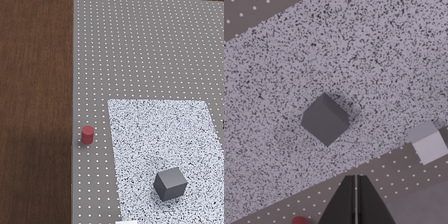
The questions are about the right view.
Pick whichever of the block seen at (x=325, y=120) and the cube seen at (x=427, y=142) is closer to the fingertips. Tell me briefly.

I'd say the block.

